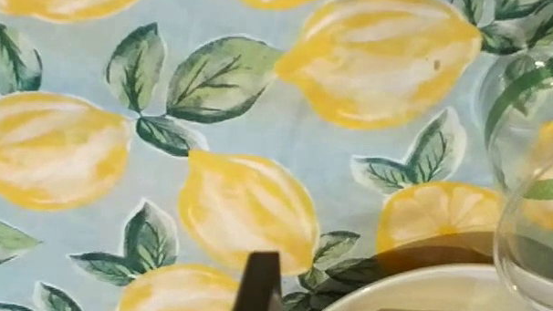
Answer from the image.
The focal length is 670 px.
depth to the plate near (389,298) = 37 cm.
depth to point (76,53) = 31 cm.
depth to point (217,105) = 32 cm.
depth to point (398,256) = 38 cm.
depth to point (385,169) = 35 cm.
